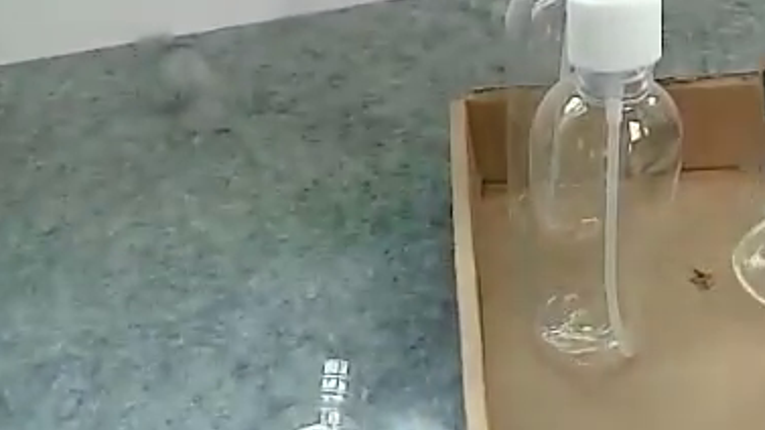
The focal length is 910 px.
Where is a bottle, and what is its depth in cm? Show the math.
Pixel: (609, 132)
Endpoints: (537, 117), (679, 121)
Apparent size = √((679 - 537)² + (121 - 117)²) = 142 px
Physical size ≈ 3.7 cm
Distance = focal length · physical size / apparent size = 910 · 3.7 / 142 = 23.7 cm
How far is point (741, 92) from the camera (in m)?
0.329
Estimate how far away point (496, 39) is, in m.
0.417
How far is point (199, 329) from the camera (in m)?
0.316
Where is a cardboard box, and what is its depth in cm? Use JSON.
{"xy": [753, 416], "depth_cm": 28.2}
